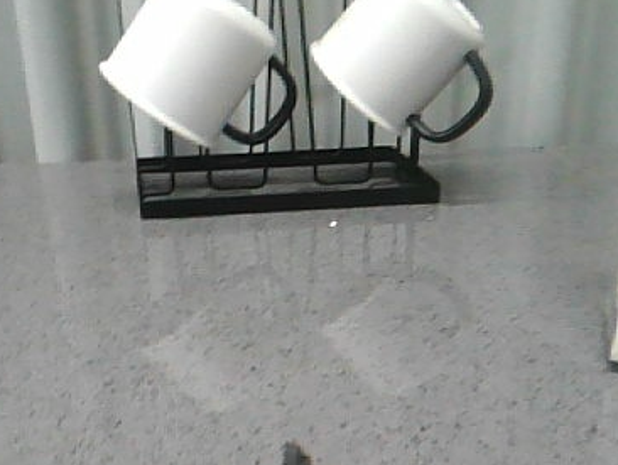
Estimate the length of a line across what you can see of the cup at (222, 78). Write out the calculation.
Actual span ~ 12.3 cm
Edge pixels: (135, 17), (283, 122)
Span in pixels = sqrt((283 - 135)**2 + (122 - 17)**2) = 181 px
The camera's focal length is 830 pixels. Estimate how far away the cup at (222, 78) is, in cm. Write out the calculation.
Depth = focal length * actual span / span in pixels = 830 * 12.3 / 181 = 56.4 cm
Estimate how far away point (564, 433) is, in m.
0.342
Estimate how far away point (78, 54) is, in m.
0.722
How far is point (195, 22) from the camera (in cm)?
51.8
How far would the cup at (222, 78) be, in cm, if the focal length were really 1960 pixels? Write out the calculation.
Depth = focal length * actual span / span in pixels = 1960 * 12.3 / 181 = 133.2 cm
